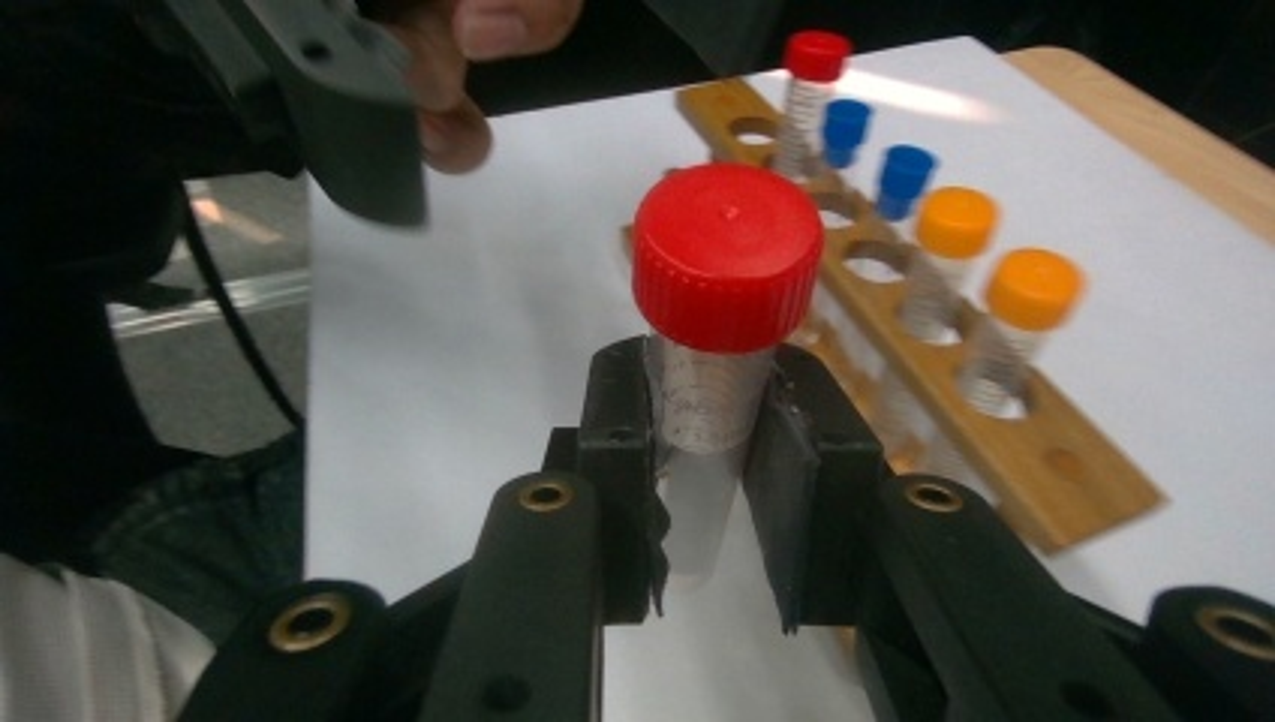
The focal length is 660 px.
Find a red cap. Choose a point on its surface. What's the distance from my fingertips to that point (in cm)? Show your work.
Where the fingertips would meet: pixel (688, 398), depth ≈ 11.2 cm
Red cap: pixel (729, 227), depth ≈ 5.8 cm
Forward = object depth − fingertip depth = 5.8 − 11.2 = -5.4 cm
Right of the fingertips ≈ -0.1 cm
Down from the fingertips ≈ -1.8 cm
Total distance = √(forward² + right² + down²) = √((-5.4)² + (-0.1)² + (-1.8)²) = 5.7 cm
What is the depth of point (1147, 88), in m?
1.24
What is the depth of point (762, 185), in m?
0.06
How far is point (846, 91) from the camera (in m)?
0.46
